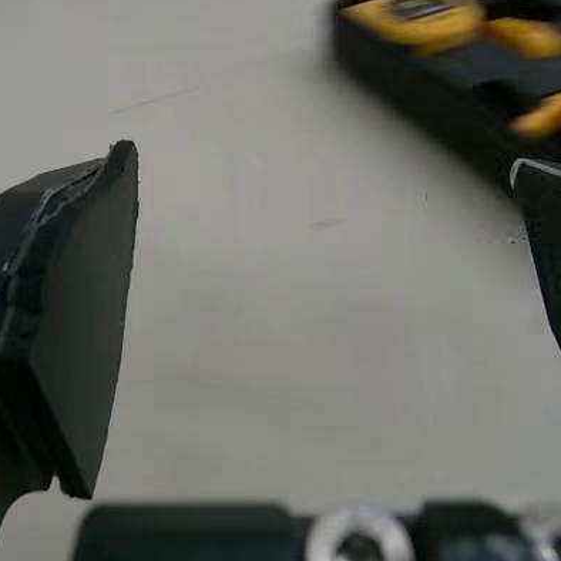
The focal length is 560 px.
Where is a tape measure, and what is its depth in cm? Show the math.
Position in the image: (427, 20)
Edges: (358, 21), (483, 21)
Size in pixels = 483 - 358 = 125 px
Physical size ≈ 6.0 cm
Distance = focal length * physical size / size in pixels = 560 * 6.0 / 125 = 26.9 cm
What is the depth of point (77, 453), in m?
0.064
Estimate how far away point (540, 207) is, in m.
0.091
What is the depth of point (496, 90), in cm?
23.4
